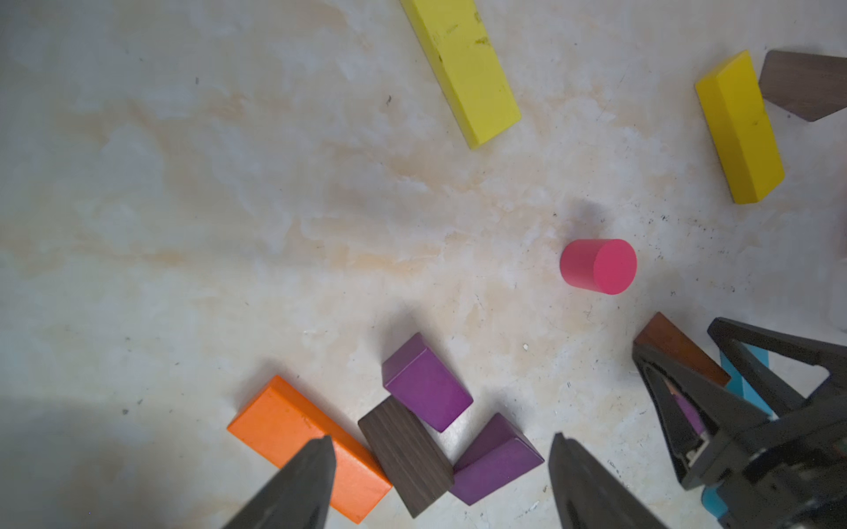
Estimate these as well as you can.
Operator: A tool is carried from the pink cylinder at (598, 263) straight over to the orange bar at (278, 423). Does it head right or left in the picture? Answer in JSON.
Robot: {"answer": "left"}
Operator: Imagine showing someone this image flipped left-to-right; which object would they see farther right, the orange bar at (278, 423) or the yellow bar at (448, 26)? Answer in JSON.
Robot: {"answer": "the orange bar"}
